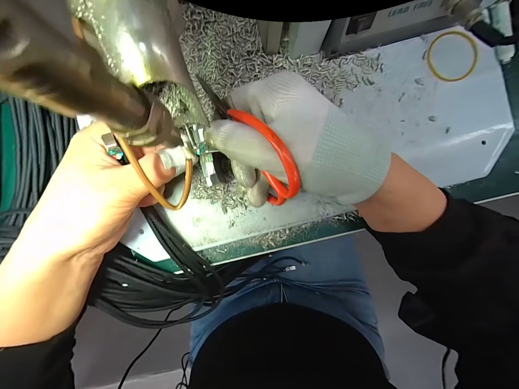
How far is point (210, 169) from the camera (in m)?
0.17
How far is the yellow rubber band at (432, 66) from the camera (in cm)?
21.0
